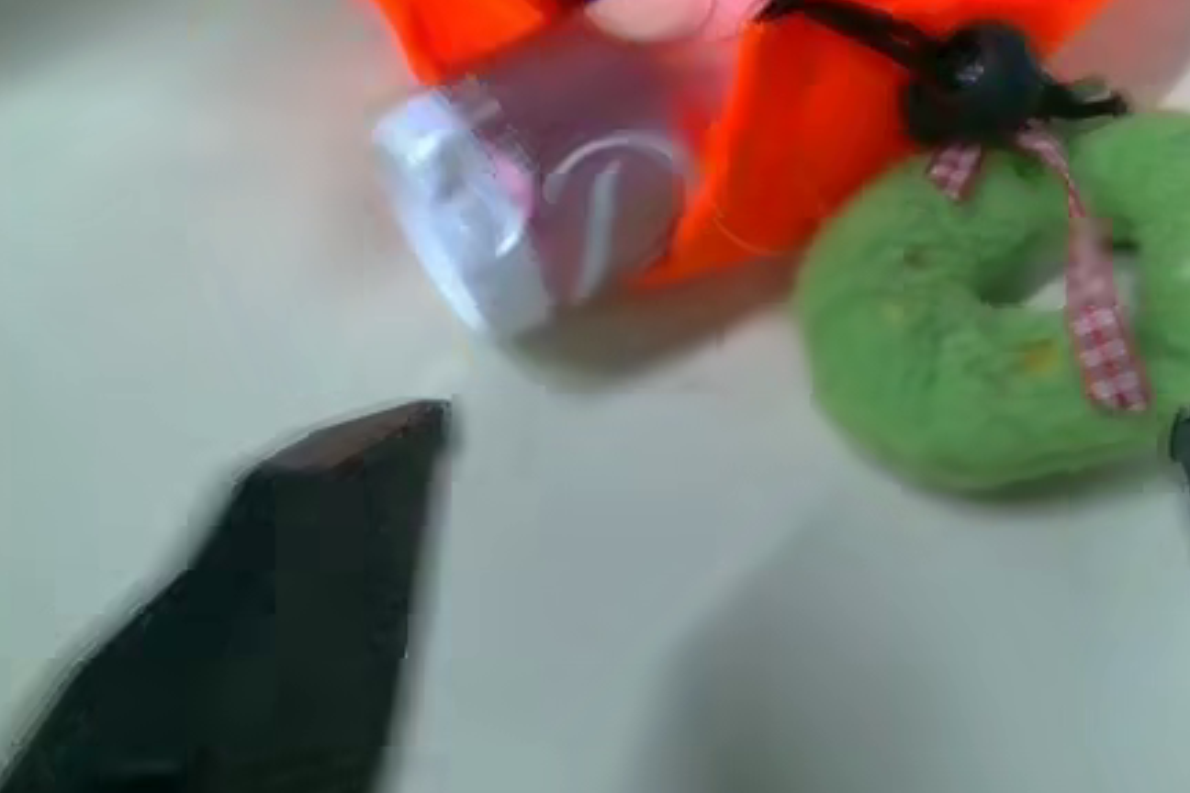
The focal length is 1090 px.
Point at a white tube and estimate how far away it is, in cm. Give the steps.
Position in the image: (530, 191)
Edges: (412, 244), (721, 92)
Span in pixels = sqrt((721 - 412)^2 + (244 - 92)^2) = 344 px
True span ≈ 4.9 cm
Distance from the camera = focal length * true span / span in pixels = 1090 * 4.9 / 344 = 15.5 cm
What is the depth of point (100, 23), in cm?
21.7
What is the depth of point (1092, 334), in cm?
14.2
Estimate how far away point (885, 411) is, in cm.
14.6
